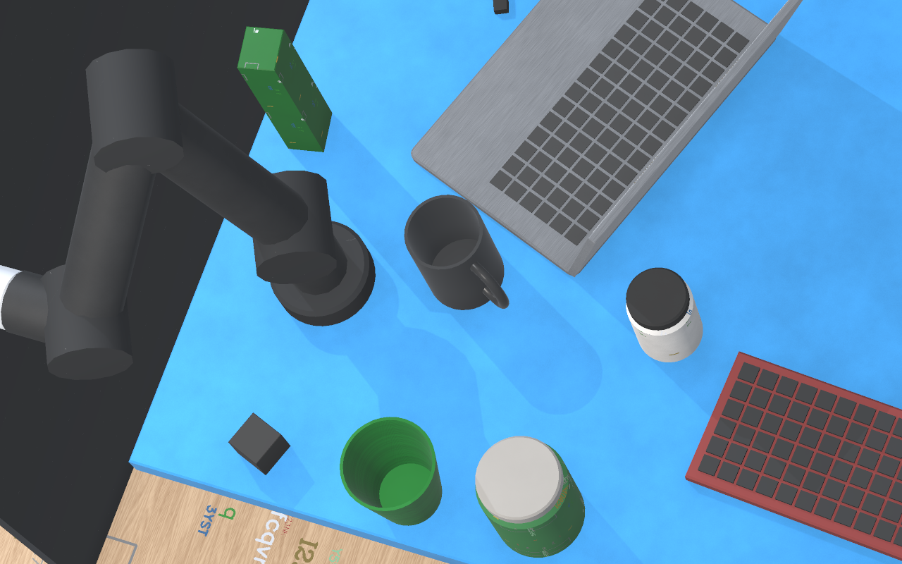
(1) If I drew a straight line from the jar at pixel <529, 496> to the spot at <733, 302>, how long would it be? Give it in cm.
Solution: 30
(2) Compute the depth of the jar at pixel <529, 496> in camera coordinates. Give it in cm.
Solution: 256
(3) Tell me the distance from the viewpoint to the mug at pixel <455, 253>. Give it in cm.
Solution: 279
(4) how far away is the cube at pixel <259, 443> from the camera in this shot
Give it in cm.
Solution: 272
